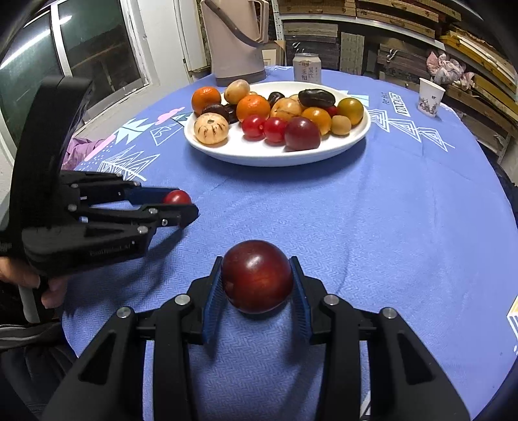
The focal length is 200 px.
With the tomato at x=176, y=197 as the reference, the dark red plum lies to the right in the picture.
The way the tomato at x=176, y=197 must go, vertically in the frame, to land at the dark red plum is down.
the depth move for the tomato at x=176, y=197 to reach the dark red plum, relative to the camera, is closer
